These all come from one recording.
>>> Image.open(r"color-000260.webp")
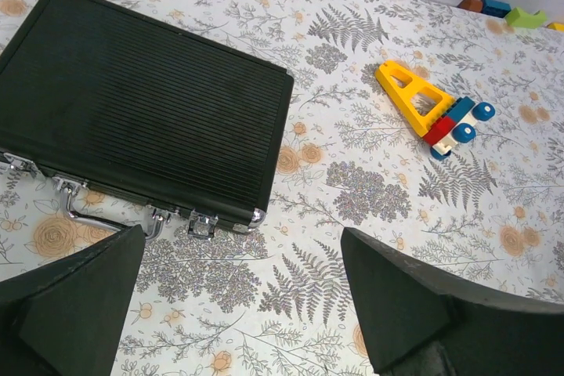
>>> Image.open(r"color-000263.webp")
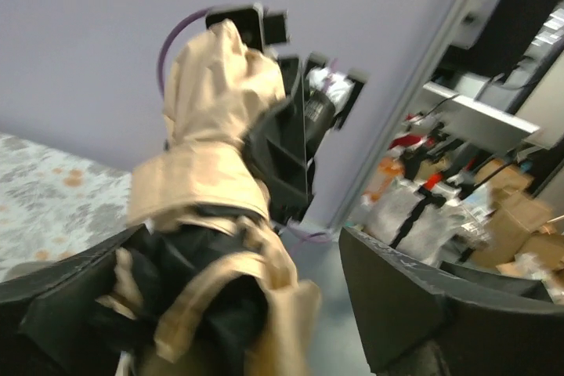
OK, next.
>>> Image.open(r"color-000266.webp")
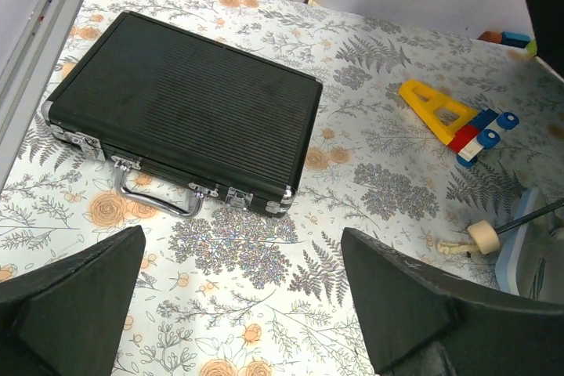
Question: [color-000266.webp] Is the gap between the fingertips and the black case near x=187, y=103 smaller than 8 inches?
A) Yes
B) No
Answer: B

